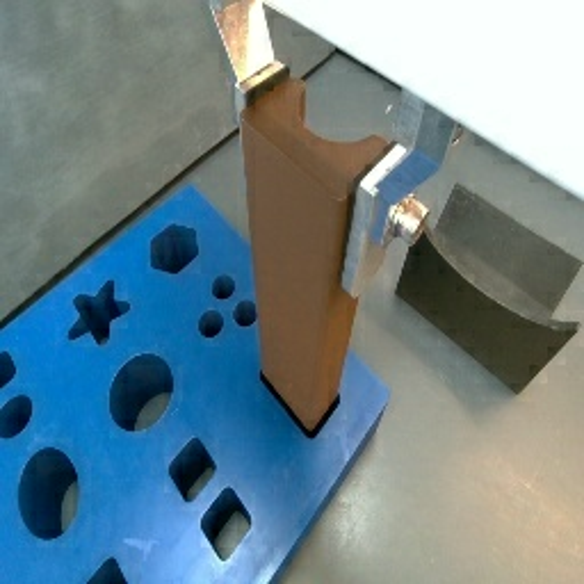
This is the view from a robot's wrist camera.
How much distance separates the camera from pixel (461,432)?
=> around 278 mm
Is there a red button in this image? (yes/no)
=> no
What's the 3D distance pixel (498,277) to pixel (74,528)?
=> around 378 mm
Point to a blue board, then give the depth in mm. If it isn't there, say "n/a".
=> (138,445), 224 mm
